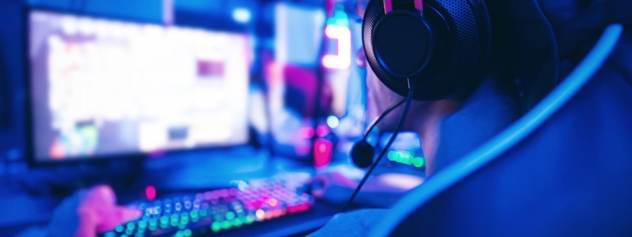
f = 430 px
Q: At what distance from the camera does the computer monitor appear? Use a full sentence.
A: The image puts the computer monitor at a depth of 97.2 cm.
